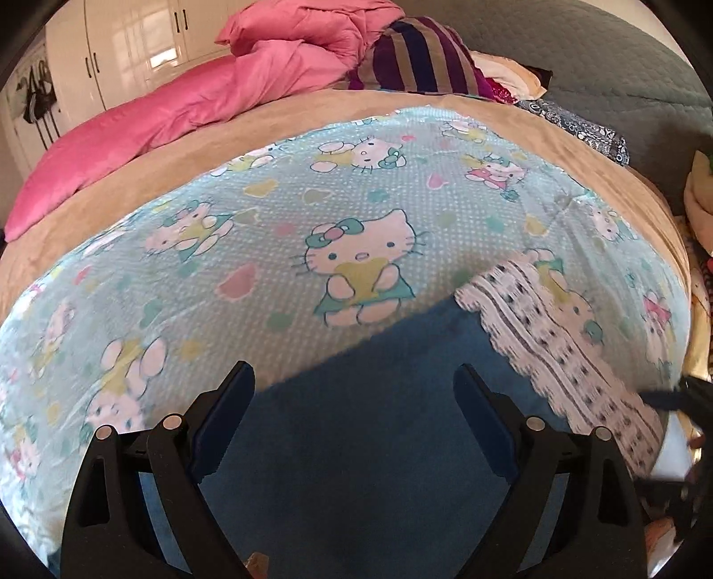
How far into the scene is pixel 214,438, counting from the camera?
Answer:
6.9 cm
Could you figure out which of pixel 452,295 and pixel 253,222 is farther away?
Answer:
Pixel 253,222
Distance from camera: which is greater, pixel 544,348 or pixel 584,269?
Answer:
Pixel 584,269
Tell me if pixel 423,360 is nearer to the camera than 7 cm.
Answer:
No
What is the distance between the camera and pixel 438,130?
Answer:
37.2 cm
What's the as-the-crow-flies distance from pixel 438,130 to pixel 584,269?
Answer:
31.3 cm
How far is pixel 253,222 away from pixel 214,438?
Answer:
21.7 cm
